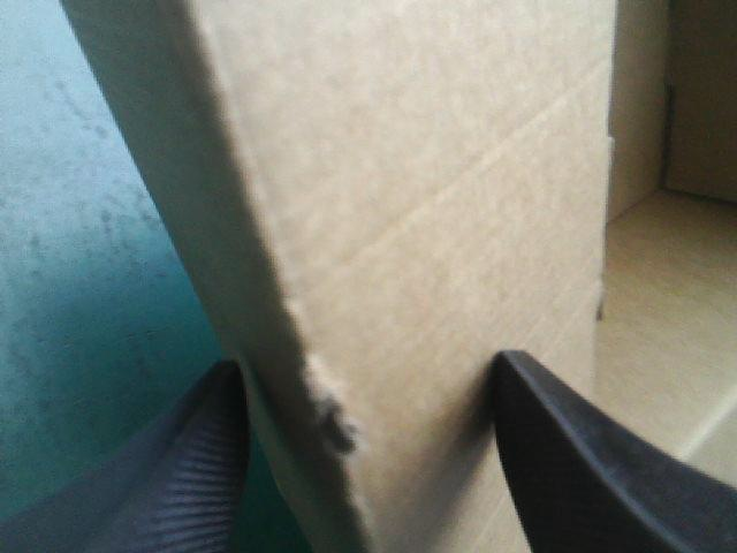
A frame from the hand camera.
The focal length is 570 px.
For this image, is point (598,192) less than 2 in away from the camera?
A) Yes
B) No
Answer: B
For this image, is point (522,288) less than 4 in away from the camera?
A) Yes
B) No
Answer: B
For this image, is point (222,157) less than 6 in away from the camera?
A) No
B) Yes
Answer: B
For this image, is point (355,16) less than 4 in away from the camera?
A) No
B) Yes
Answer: B
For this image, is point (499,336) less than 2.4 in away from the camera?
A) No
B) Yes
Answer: A
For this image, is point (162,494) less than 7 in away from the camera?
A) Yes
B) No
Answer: A
